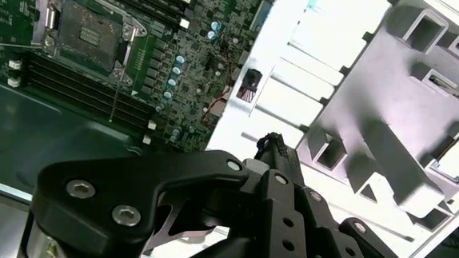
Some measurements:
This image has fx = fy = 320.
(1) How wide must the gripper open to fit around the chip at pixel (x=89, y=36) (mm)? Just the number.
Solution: 58
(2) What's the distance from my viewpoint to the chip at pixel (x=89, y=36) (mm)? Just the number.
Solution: 317
